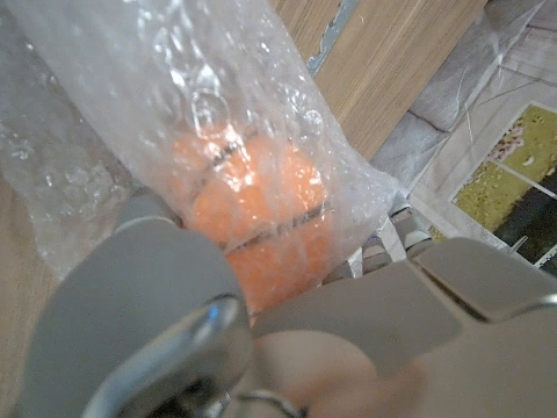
which is deeper the spot at pixel (512, 163) or the spot at pixel (303, 37) the spot at pixel (512, 163)
which is deeper the spot at pixel (400, 30) or the spot at pixel (51, 280) the spot at pixel (400, 30)
which is deeper the spot at pixel (5, 62) or the spot at pixel (499, 103) the spot at pixel (499, 103)
Is the spot at pixel (532, 257) at less than 20 inches from the camera? Answer yes or no. yes
